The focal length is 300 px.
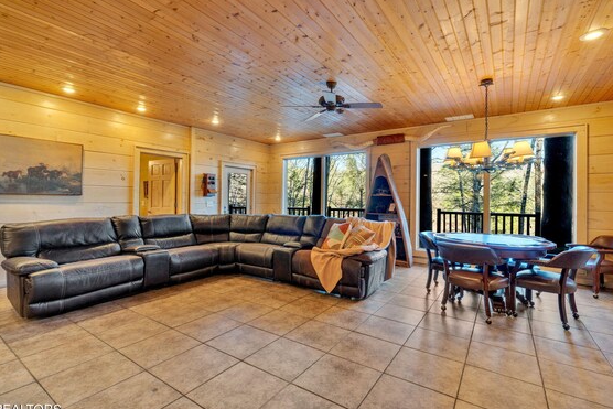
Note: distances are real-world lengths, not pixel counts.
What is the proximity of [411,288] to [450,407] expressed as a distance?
2.45 m

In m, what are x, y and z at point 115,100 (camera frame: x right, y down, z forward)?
(-2.96, -1.61, 4.65)

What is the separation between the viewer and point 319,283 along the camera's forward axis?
395cm

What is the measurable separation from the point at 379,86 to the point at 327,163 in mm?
3531

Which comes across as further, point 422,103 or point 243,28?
point 422,103

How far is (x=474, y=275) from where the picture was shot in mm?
3161

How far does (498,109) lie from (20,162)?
705cm

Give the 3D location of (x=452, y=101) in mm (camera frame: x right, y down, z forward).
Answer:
(2184, -1532, 4333)

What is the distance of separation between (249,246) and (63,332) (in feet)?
8.10

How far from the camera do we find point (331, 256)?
12.8 ft

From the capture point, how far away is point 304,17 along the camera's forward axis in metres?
2.41

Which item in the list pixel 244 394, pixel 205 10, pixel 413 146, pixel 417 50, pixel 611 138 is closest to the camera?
pixel 244 394

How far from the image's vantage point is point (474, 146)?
11.3 feet

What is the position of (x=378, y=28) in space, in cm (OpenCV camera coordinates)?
(63, -154, 253)

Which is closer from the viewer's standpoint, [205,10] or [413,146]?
[205,10]

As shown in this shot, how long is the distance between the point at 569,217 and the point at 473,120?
7.40ft

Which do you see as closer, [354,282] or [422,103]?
[354,282]

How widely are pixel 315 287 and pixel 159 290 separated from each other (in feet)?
6.76

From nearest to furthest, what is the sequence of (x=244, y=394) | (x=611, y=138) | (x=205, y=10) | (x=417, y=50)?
1. (x=244, y=394)
2. (x=205, y=10)
3. (x=417, y=50)
4. (x=611, y=138)

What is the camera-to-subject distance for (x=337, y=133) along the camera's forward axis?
6.52 metres

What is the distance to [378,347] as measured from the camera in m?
2.50

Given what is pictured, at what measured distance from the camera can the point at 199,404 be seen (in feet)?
6.05

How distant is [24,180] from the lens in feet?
13.8
